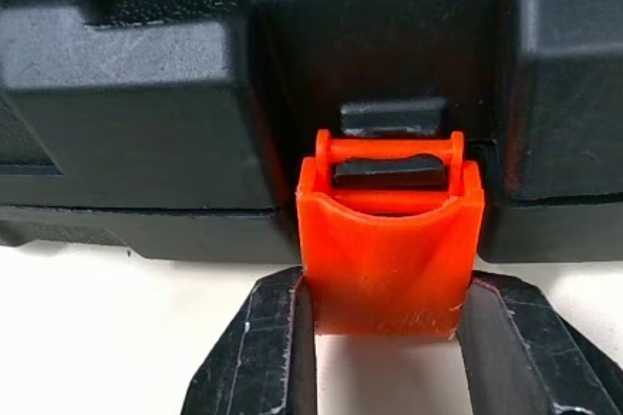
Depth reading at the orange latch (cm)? 9.0 cm
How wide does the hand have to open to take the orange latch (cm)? 2.8 cm
